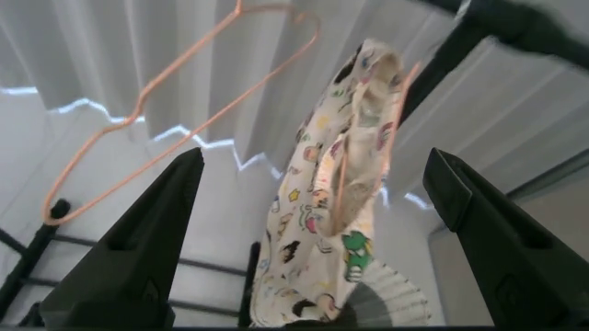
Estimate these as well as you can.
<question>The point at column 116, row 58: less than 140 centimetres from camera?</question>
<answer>Yes.</answer>
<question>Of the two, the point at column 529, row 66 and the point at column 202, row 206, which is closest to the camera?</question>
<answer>Should be the point at column 529, row 66.</answer>
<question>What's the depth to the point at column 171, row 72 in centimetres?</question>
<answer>Depth: 104.9 centimetres.</answer>
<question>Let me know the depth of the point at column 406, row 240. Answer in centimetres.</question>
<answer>About 143.4 centimetres.</answer>
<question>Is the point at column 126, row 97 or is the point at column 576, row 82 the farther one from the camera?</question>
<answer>The farther one is the point at column 126, row 97.</answer>
